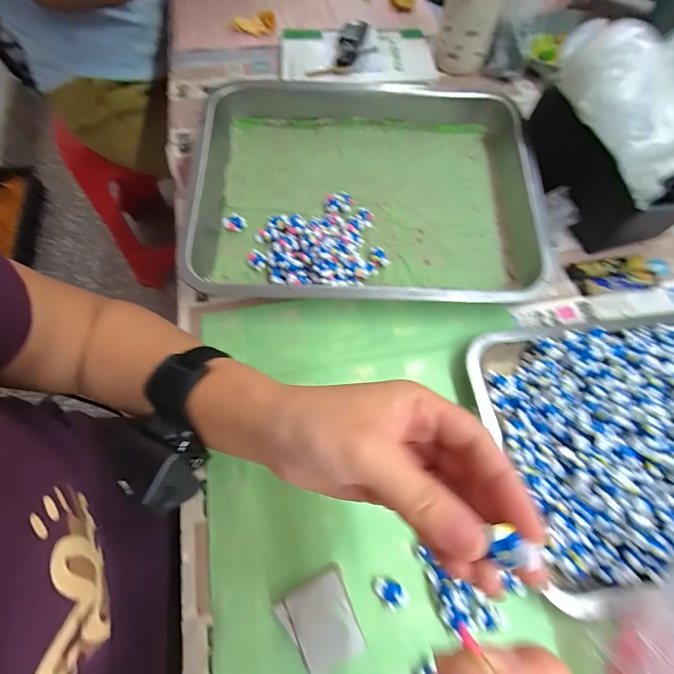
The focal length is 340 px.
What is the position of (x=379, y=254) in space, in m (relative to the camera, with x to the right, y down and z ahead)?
(0.044, -0.086, 0.355)

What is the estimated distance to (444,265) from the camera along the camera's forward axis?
0.36m

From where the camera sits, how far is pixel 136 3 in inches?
27.28

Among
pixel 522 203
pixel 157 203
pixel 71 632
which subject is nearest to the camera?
pixel 71 632

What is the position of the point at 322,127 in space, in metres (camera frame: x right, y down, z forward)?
(-0.017, -0.252, 0.413)

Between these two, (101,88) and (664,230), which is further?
(101,88)

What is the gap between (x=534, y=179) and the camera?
35.8cm

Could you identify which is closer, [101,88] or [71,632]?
[71,632]

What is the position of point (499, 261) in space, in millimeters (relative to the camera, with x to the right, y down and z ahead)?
(172, -80, 363)

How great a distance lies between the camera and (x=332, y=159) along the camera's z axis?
0.41m

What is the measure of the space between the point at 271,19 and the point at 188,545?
678mm

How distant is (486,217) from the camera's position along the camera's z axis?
1.257ft

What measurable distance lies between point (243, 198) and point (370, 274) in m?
0.17

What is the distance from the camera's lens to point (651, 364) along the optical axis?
0.28 meters

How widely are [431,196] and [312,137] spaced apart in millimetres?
161

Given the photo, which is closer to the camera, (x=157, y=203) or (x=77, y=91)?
(x=77, y=91)

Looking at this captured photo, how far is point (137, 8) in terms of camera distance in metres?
0.70

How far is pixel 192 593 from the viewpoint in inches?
9.60

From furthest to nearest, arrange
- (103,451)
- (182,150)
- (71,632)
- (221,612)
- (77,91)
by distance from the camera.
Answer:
(77,91), (182,150), (103,451), (221,612), (71,632)

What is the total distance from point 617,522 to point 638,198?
0.28 metres

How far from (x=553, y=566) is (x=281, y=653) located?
202 mm

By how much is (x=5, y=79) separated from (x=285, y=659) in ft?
7.60

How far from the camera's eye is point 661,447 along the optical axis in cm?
25.5
